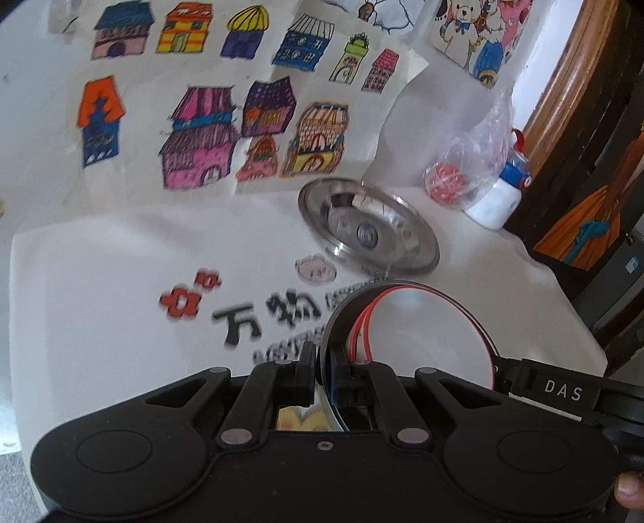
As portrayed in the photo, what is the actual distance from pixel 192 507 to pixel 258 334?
0.180m

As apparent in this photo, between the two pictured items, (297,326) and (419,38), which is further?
(419,38)

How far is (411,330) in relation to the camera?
17.9cm

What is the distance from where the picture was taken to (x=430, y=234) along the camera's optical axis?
0.345m

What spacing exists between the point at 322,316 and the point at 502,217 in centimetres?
44.5

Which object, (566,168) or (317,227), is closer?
(317,227)

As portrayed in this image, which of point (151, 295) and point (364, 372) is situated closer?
point (364, 372)

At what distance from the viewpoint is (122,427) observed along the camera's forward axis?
0.173 ft

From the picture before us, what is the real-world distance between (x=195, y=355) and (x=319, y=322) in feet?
0.336

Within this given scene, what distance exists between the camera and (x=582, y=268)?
967mm

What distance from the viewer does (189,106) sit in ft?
0.719

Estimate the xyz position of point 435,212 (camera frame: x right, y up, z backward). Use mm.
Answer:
(186, 110, -476)

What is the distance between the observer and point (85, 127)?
16.8 centimetres

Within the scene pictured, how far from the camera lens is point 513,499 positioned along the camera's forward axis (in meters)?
0.034

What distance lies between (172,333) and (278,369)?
0.414 ft

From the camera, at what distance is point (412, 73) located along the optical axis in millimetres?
311

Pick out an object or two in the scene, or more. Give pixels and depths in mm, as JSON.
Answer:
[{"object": "white bowl", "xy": [419, 334], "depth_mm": 178}, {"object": "steel plate", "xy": [368, 231], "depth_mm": 345}]

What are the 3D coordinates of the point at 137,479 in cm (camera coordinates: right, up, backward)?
(-3.5, -3.8, -3.9)
